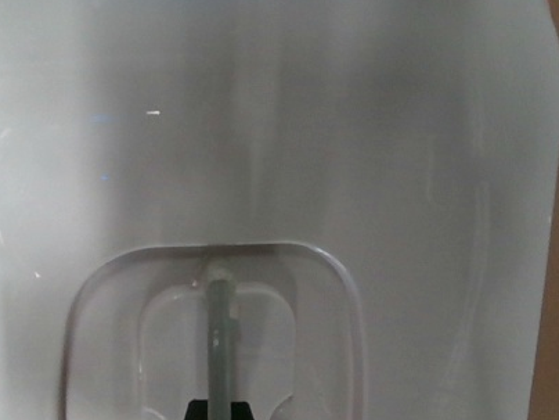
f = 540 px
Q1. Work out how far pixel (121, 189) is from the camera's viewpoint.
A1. approximately 19.2 cm

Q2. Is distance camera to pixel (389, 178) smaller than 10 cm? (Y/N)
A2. N

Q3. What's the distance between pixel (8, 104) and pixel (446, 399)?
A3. approximately 22.7 cm

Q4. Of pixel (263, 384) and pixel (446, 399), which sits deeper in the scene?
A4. pixel (446, 399)

